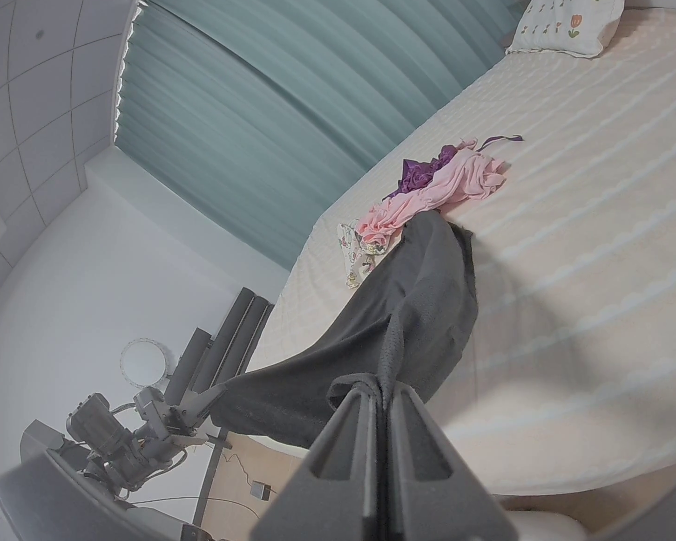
Under 500 millimetres from the camera, the point at <486, 219>?
Options: Yes | No

Yes

what depth is the point at <322, 194> at
Options: 14913 millimetres | 2040 millimetres | 7684 millimetres | 3959 millimetres

2040 millimetres

Report the depth value at the point at <302, 295>.
Options: 1033 millimetres | 1466 millimetres | 2080 millimetres | 2950 millimetres

1033 millimetres

Give the depth of the point at <486, 308> relative to the camera.
Options: 298 millimetres | 166 millimetres

298 millimetres

